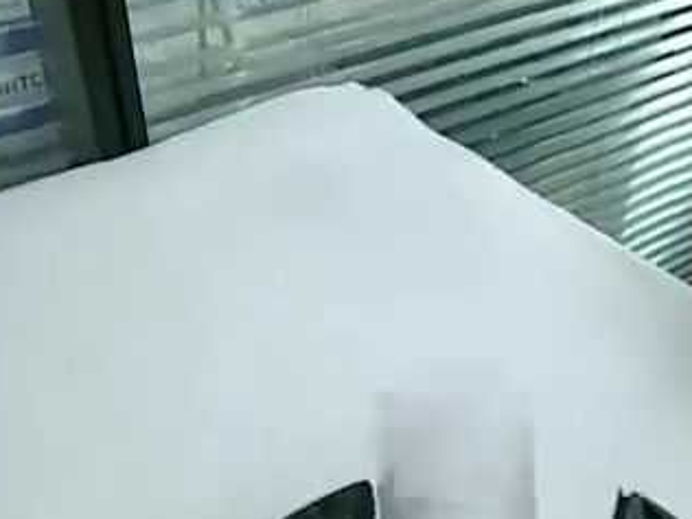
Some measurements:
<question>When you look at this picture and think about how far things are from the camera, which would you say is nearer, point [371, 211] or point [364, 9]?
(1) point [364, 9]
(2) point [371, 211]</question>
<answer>2</answer>
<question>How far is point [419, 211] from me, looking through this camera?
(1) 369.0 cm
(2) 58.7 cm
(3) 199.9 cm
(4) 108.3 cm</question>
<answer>2</answer>
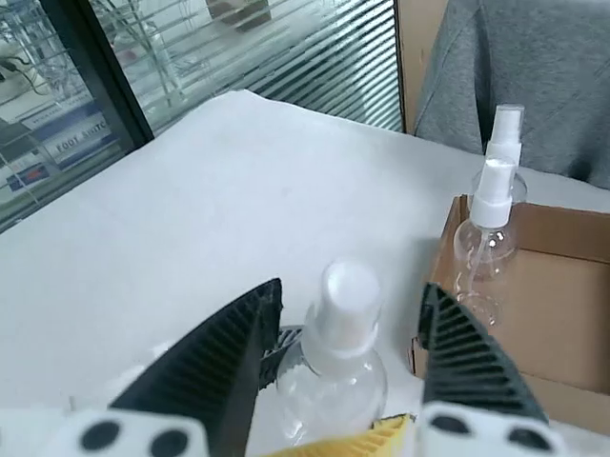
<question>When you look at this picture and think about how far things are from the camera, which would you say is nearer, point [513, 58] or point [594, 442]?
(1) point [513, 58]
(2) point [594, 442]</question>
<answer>2</answer>
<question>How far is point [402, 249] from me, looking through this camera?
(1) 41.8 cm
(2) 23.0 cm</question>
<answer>1</answer>
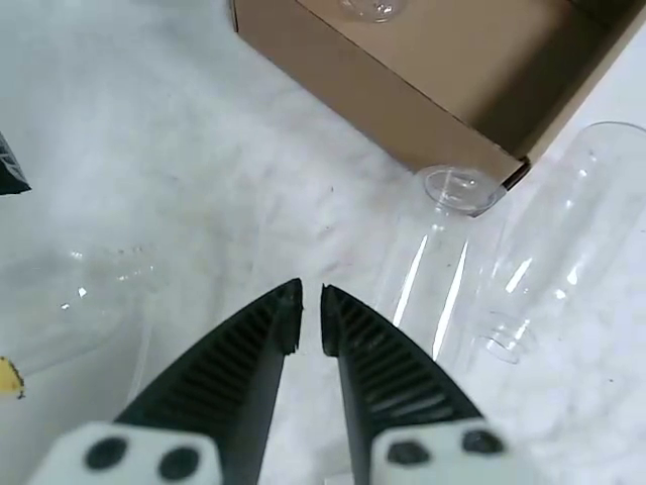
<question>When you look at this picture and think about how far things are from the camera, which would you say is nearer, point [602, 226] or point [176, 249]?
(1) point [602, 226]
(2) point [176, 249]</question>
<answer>2</answer>
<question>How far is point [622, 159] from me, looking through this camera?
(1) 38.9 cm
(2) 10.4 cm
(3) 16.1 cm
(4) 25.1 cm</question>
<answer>4</answer>
